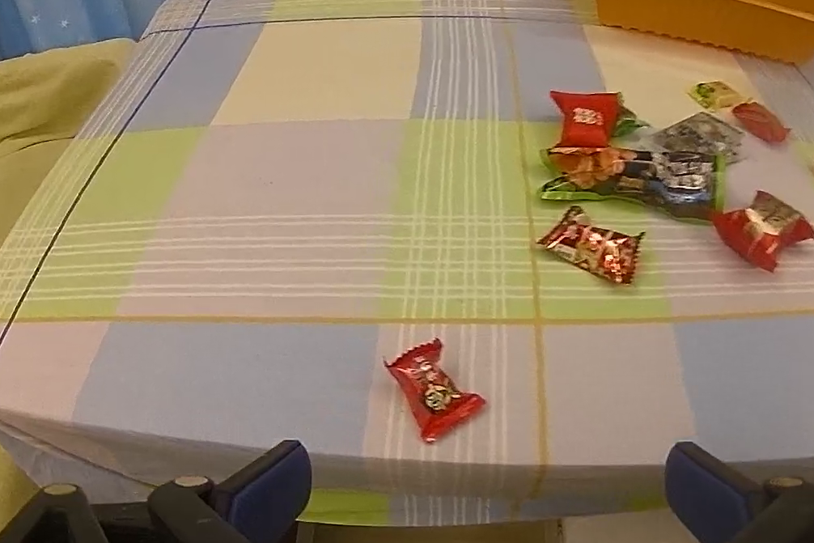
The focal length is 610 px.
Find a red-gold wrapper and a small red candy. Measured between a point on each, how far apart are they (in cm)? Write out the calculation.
Red-gold wrapper: pixel (591, 253), depth ~ 31.8 cm
Small red candy: pixel (434, 391), depth ~ 25.4 cm
Difference in the image plane ~ 10.0 cm
Depth difference = 31.8 - 25.4 = 6.4 cm
Total distance = sqrt(difference in the image plane**2 + depth difference**2) = sqrt(10.0**2 + 6.4**2) = 11.9 cm
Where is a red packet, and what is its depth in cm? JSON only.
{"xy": [765, 229], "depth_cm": 31.8}
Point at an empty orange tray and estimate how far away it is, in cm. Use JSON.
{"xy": [707, 9], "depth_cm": 47.9}
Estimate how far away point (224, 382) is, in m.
0.27
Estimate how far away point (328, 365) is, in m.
0.28
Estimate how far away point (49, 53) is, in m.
0.83
